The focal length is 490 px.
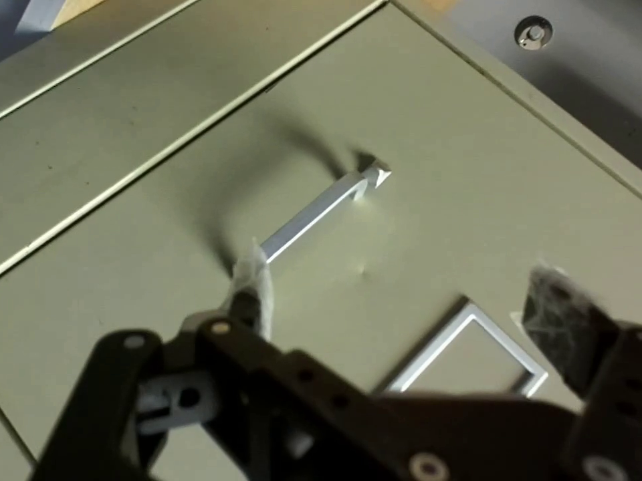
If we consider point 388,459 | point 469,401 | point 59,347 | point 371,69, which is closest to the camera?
point 388,459

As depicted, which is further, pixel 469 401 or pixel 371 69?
pixel 371 69

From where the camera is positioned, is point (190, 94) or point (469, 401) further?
point (190, 94)

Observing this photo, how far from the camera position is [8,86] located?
11.70 inches

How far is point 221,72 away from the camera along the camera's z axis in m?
0.32

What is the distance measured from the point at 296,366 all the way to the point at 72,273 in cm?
21.7

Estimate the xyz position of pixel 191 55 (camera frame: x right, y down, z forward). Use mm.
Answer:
(-87, -124, 325)

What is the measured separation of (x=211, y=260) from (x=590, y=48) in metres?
1.01

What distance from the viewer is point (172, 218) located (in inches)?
11.17

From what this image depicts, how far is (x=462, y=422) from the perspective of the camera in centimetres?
9.0

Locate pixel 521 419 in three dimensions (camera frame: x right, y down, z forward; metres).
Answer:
(0.037, 0.033, 0.092)

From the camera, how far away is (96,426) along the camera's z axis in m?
0.08

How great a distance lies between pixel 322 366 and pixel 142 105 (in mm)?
263

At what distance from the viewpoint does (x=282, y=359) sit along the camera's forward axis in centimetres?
9.6

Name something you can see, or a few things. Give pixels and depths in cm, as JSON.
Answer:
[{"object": "handle", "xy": [309, 218], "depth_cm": 28.1}]

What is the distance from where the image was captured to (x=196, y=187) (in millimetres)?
293

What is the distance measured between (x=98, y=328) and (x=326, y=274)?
12.7 cm

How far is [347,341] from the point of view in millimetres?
268
